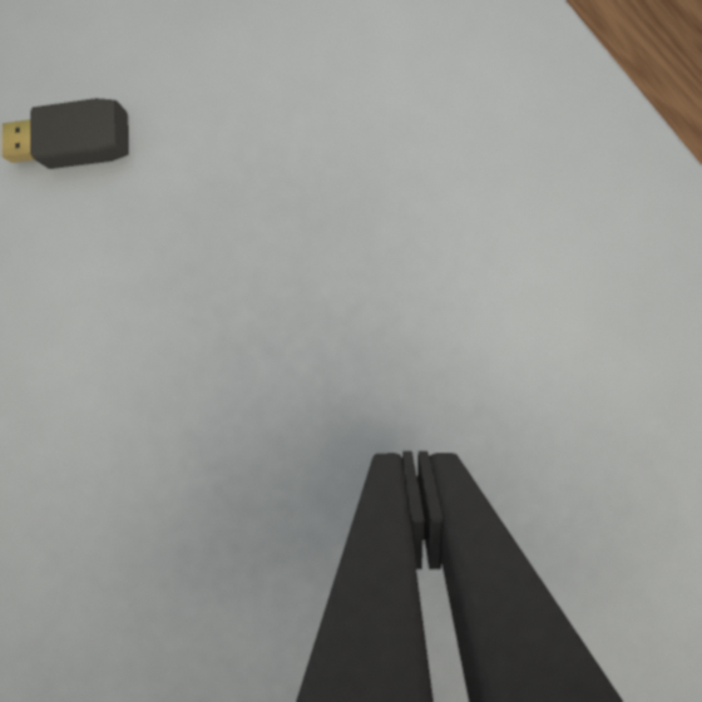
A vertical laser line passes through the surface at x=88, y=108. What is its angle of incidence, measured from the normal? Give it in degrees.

1 degree

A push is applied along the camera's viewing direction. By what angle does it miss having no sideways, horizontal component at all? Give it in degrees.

9 degrees

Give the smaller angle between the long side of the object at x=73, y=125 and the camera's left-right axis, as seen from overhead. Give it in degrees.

4 degrees

